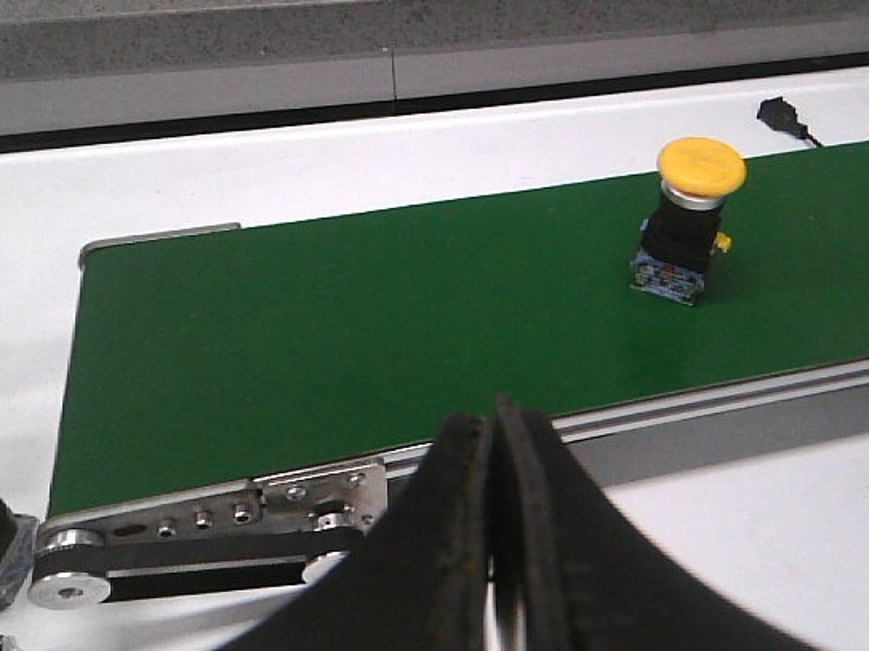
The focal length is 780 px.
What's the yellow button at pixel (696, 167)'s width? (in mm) My estimate is 35 mm.
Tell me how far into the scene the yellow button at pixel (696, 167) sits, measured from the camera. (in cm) It's about 32.8 cm away.
